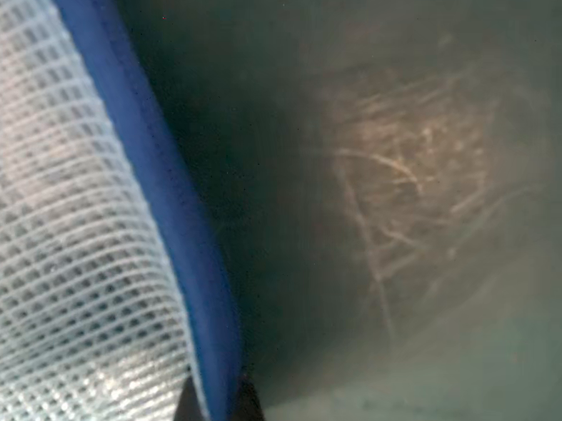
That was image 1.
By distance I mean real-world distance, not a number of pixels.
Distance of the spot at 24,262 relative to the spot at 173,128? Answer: 3.5 cm or so.
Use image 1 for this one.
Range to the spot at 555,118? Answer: That's 7.7 cm.
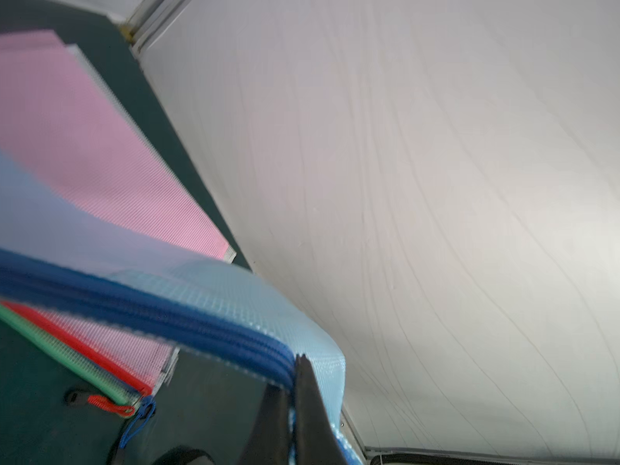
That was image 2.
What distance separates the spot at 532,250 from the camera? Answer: I'd estimate 39.8 cm.
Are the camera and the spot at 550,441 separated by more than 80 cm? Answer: No.
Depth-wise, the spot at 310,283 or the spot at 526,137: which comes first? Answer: Closer: the spot at 526,137
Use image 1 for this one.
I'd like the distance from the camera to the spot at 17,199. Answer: About 7.5 cm.
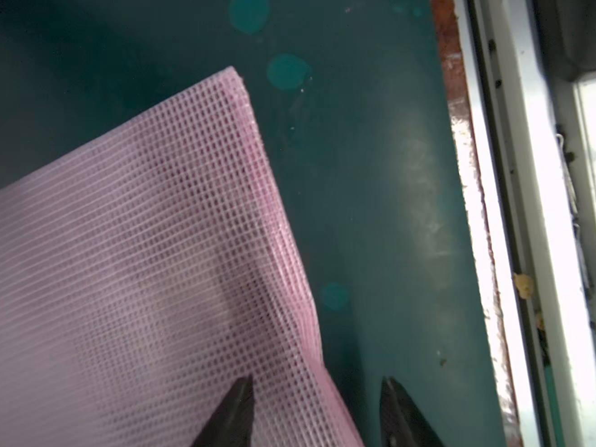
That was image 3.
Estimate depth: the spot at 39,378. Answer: Maybe 13.5 cm.
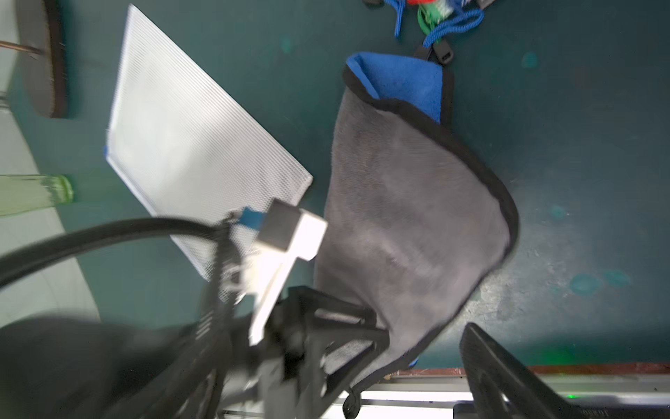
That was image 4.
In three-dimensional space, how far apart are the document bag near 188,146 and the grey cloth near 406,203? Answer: Best guess: 30.0 cm.
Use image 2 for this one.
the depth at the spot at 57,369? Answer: The depth is 22.9 cm.
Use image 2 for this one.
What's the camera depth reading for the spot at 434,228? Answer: 42.9 cm.
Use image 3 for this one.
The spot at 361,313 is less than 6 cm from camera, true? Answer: No.
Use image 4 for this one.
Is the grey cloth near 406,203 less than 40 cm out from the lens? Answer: Yes.
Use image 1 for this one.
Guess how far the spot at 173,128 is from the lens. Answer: That's 7.3 cm.
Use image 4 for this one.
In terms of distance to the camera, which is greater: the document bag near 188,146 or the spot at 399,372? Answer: That would be the document bag near 188,146.
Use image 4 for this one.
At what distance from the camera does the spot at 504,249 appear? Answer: That's 18.7 cm.
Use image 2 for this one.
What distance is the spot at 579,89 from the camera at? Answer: 31.9 cm.
